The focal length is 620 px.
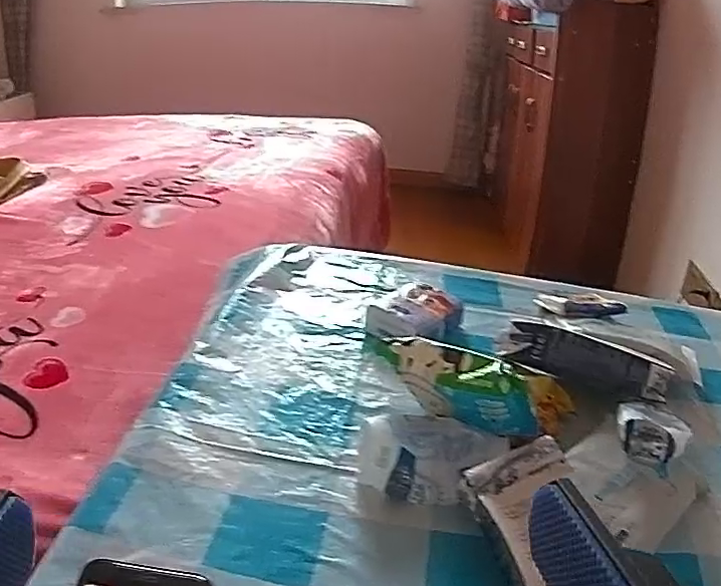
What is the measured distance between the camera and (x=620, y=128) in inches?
66.14

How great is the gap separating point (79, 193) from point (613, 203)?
1.492m

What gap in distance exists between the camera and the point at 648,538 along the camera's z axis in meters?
0.304

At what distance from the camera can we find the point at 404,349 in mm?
392

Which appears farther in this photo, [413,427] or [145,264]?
[145,264]

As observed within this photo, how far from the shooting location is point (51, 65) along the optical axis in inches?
110.19

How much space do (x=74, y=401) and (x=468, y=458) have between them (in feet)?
1.316

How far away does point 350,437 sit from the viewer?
393 millimetres

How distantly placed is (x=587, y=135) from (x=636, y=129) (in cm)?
15.9

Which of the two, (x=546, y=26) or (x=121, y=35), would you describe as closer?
(x=546, y=26)

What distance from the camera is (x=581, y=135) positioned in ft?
5.576

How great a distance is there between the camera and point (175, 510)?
0.317m

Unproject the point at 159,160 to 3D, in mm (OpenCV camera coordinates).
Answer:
(-475, -323, 1397)

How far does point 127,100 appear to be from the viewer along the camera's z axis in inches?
112.88

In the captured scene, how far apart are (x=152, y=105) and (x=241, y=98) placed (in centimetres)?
46.9

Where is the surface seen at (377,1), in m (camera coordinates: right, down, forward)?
(0.106, -1.330, 2.598)

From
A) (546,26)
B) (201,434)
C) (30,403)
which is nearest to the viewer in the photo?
(201,434)

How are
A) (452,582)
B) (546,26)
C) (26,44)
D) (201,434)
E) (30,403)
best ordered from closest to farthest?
(452,582) < (201,434) < (30,403) < (546,26) < (26,44)

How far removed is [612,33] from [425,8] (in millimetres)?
1257

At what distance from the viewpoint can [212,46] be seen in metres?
2.750

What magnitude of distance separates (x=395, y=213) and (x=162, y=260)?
1779 millimetres

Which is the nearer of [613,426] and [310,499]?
[310,499]

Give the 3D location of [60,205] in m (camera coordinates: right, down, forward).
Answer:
(-0.575, -0.176, 1.084)
